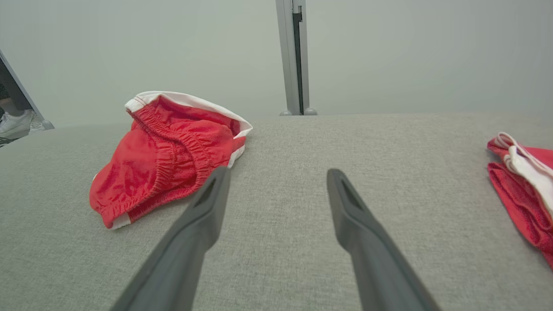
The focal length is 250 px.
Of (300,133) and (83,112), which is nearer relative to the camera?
(300,133)

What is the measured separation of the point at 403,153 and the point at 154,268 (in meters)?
0.283

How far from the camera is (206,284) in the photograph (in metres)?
0.176

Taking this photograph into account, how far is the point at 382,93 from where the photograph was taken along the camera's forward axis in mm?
644

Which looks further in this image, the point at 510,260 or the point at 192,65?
the point at 192,65

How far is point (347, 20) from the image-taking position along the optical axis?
22.49 inches

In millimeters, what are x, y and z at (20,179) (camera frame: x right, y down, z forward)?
(-364, 34, 335)

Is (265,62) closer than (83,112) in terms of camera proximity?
Yes

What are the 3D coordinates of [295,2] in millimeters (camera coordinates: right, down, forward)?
(43, -357, 575)

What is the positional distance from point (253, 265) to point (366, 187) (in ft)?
0.421

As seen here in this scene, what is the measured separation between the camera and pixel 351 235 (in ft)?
0.260

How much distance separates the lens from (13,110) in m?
1.394

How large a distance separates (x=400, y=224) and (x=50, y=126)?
4.114ft

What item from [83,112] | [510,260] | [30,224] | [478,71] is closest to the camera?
[510,260]

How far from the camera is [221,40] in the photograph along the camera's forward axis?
63.9 cm

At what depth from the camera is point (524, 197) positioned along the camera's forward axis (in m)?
0.192

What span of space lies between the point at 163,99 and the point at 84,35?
676 mm

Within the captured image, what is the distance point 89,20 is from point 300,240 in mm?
851

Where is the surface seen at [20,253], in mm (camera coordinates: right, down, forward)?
(-244, 93, 221)

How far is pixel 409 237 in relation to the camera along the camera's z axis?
18.7 cm

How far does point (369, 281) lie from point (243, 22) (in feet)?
2.170

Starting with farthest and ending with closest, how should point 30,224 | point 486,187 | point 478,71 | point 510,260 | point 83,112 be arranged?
point 83,112, point 478,71, point 30,224, point 486,187, point 510,260

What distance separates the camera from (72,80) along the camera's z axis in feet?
2.632
